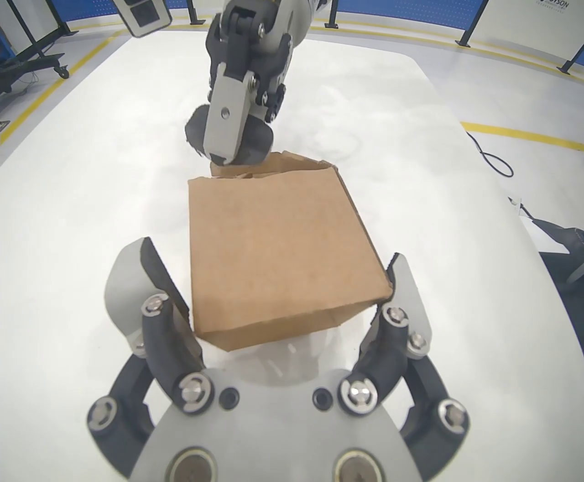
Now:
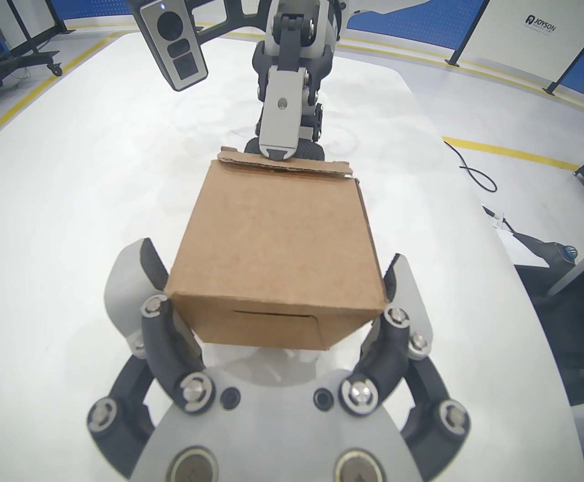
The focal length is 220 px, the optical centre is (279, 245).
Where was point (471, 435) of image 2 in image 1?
[491, 419]
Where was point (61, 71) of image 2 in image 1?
[68, 74]
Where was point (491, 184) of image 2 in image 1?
[507, 169]
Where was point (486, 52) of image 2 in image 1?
[497, 31]
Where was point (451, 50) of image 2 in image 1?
[462, 30]
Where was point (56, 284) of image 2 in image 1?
[92, 284]
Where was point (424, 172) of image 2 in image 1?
[440, 162]
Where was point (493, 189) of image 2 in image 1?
[510, 174]
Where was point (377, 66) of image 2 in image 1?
[387, 53]
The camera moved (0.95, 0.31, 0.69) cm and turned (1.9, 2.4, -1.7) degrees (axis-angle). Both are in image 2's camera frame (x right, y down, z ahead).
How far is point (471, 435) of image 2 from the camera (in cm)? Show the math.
In image 1: (491, 419)
Lens distortion: too large to triangulate
Depth by eye ≈ 12.6 cm
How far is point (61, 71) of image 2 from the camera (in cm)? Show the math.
In image 1: (68, 74)
Lens distortion: too large to triangulate
Depth by eye ≈ 156.7 cm
